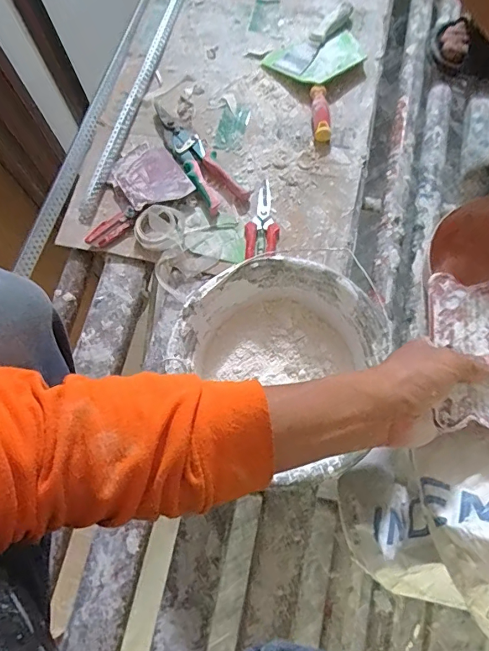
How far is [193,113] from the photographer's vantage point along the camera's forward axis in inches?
30.58

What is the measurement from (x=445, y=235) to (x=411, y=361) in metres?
0.41

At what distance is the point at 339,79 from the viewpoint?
30.41 inches

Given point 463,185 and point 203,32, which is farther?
point 203,32

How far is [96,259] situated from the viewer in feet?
2.33

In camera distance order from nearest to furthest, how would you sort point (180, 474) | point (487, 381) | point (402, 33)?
1. point (180, 474)
2. point (487, 381)
3. point (402, 33)

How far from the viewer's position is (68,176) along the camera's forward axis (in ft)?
2.46

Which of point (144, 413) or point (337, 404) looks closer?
point (144, 413)

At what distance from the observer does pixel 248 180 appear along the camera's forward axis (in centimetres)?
72.9

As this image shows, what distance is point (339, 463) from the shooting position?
0.45 metres

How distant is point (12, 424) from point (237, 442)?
0.14 m

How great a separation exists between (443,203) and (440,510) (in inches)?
21.19

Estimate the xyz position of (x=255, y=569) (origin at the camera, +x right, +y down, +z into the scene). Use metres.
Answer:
(0.014, 0.307, 0.557)

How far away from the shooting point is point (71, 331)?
697 mm

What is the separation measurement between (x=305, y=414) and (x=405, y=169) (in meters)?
0.58

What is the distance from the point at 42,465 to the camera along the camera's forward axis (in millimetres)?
263

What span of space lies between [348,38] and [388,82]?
10.8 centimetres

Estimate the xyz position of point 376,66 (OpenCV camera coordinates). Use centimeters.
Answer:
(23.7, -46.5, 79.3)

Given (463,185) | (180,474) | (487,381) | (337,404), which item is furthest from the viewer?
(463,185)

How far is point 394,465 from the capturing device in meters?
0.53

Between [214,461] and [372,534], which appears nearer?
[214,461]

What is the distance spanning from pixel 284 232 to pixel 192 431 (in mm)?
472

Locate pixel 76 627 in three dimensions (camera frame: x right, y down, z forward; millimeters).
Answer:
(-205, 369, 542)
